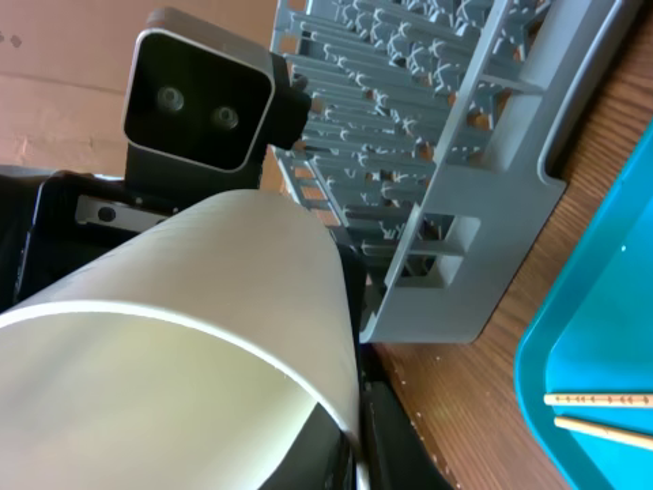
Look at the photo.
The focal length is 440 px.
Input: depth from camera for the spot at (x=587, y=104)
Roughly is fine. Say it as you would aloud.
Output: twenty-seven centimetres
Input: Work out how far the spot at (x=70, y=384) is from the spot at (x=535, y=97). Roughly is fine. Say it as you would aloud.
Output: twenty-five centimetres
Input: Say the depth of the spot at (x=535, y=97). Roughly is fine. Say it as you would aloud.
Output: twenty-four centimetres
